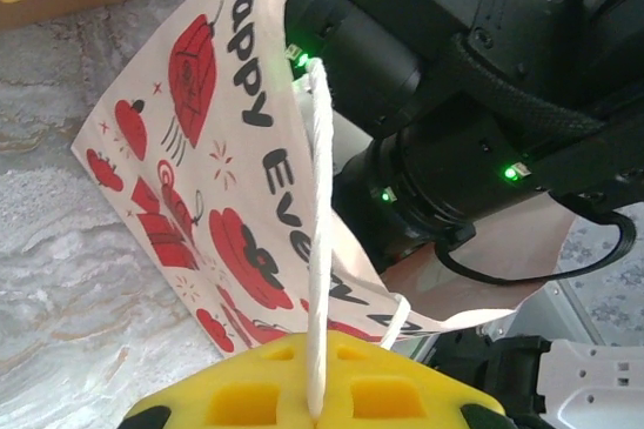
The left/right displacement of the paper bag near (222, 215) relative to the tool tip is four centimetres to the left.
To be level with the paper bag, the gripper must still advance eleven centimetres.
